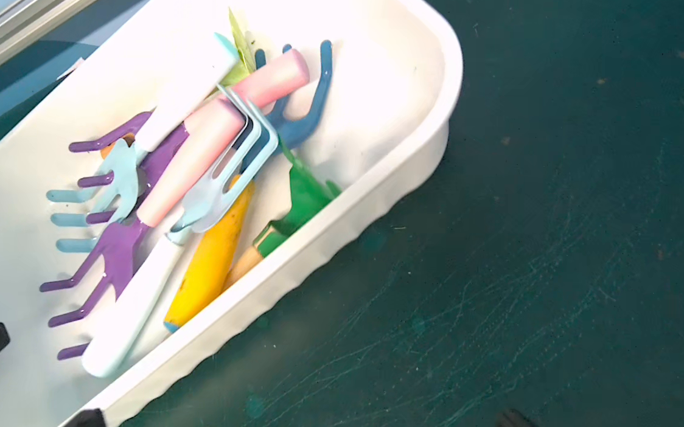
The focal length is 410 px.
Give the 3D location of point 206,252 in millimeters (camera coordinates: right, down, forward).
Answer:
(-93, 24, 267)

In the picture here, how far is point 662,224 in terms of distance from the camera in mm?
226

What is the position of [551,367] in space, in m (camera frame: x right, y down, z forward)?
(0.099, 0.070, 0.214)

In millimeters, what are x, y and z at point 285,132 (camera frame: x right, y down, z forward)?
(-44, -56, 302)

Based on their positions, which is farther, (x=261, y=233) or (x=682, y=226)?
(x=261, y=233)

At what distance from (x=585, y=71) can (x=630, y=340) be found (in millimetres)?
147

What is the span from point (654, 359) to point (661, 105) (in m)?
0.128

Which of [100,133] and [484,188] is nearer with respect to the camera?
[484,188]

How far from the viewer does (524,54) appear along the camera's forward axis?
0.286 m

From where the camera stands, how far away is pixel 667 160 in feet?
0.778

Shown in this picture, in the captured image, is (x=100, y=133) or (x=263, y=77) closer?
(x=263, y=77)

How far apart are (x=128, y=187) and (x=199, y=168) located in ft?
0.233

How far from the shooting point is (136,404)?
23.1 cm

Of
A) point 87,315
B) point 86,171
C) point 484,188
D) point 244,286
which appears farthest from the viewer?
point 86,171

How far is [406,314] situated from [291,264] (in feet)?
0.244

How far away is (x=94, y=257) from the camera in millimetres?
307

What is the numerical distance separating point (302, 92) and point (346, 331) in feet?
0.555

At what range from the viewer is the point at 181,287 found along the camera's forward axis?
0.857ft

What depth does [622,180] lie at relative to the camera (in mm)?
239

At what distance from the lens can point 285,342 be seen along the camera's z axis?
255mm

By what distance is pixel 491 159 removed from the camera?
264 mm

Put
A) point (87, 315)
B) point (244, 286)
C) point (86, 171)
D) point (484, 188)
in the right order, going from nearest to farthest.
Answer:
1. point (244, 286)
2. point (484, 188)
3. point (87, 315)
4. point (86, 171)

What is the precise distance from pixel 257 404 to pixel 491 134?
21.2cm
